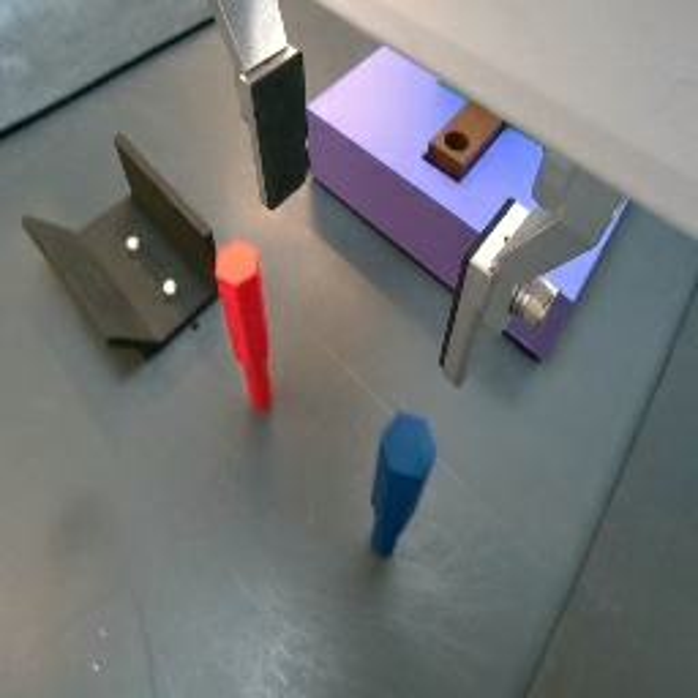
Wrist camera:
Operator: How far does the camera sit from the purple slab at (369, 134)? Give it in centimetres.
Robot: 33.1 centimetres
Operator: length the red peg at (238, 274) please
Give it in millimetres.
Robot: 94 millimetres
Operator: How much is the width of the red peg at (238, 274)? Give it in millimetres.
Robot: 19 millimetres
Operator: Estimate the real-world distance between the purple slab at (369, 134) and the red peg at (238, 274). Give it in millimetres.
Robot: 176 millimetres
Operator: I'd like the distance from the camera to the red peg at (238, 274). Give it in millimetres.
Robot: 205 millimetres
